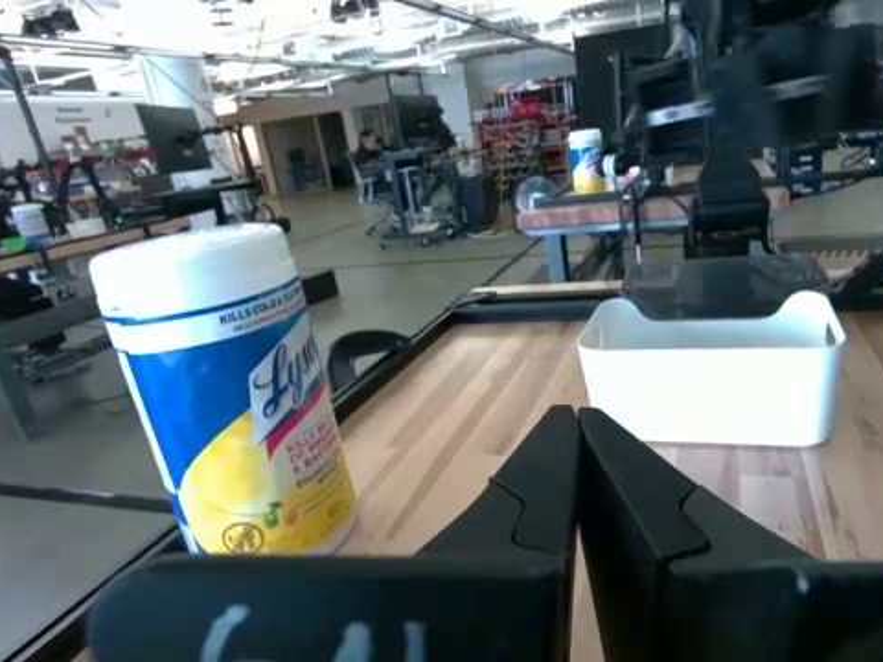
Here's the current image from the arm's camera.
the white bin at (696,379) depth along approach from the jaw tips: 297 mm.
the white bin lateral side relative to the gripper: Right.
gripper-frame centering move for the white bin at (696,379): 108 mm to the right and 120 mm down.
